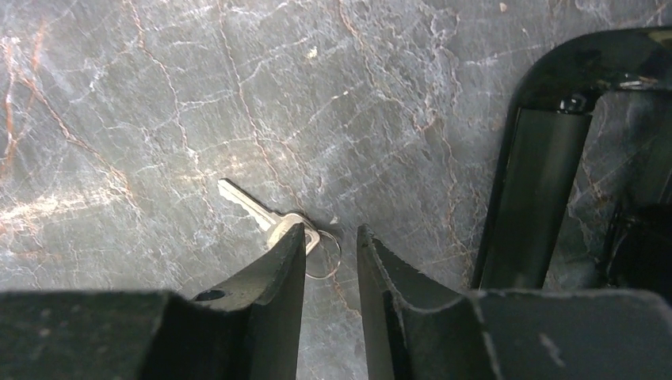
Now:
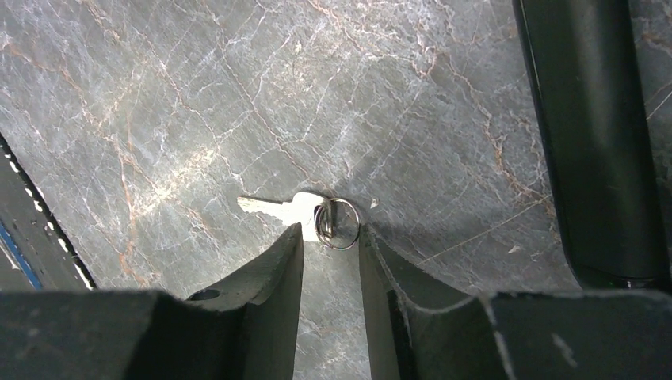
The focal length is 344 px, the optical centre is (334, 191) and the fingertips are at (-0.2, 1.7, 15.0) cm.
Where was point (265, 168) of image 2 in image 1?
[231, 155]
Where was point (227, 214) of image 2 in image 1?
[164, 187]
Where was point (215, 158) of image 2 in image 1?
[170, 124]
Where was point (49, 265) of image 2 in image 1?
out of view
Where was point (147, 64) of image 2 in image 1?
out of view
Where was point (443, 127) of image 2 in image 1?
[417, 177]
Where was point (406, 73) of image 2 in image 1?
[406, 122]
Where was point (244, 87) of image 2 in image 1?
[235, 64]
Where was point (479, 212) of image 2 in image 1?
[419, 250]
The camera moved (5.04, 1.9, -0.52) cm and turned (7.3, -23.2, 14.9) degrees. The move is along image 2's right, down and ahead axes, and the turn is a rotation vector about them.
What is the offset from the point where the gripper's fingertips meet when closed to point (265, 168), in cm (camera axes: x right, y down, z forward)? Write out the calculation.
In image 1: (231, 155)
Lens distortion: small
Without the rotation = (231, 155) rotated by (-7.3, 23.2, -14.9) degrees = (372, 208)
Parallax in x = 372 - 265 = 107 px
Pixels from centre = 372 - 334 = 38 px
Depth = (focal length × move right - pixels from centre × move ahead) / parallax = (344 × 5.04 - 38 × (-0.52)) / 107 = (1733.76 - (-19.76)) / 107 = 1753.52 / 107 = 16.4 cm
Right of the camera = (x - centre x) × depth / focal length = (265 - 334) × 16.4 / 344 = -3.3 cm
Down from the camera = (y - centre y) × depth / focal length = (168 - 191) × 16.4 / 344 = -1.1 cm
Offset = (right, down, depth) - fingertips = (-3.3, -1.1, 16.4) - (-0.2, 1.7, 15.0) = (-3.1, -2.8, 1.4) cm
Between the fingers? no
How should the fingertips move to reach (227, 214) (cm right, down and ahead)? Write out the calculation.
In image 1: (164, 187)
Lens distortion: small
Without the rotation = (164, 187) rotated by (-7.3, 23.2, -14.9) degrees = (323, 252)
Parallax in x = 323 - 227 = 96 px
Pixels from centre = 323 - 334 = -11 px
Depth = (focal length × move right - pixels from centre × move ahead) / parallax = (344 × 5.04 - (-11) × (-0.52)) / 96 = (1733.76 - 5.72) / 96 = 1728.04 / 96 = 18.0 cm
Right of the camera = (x - centre x) × depth / focal length = (227 - 334) × 18.0 / 344 = -5.6 cm
Down from the camera = (y - centre y) × depth / focal length = (214 - 191) × 18.0 / 344 = 1.2 cm
Offset = (right, down, depth) - fingertips = (-5.6, 1.2, 18.0) - (-0.2, 1.7, 15.0) = (-5.4, -0.5, 3.0) cm
Between the fingers? no
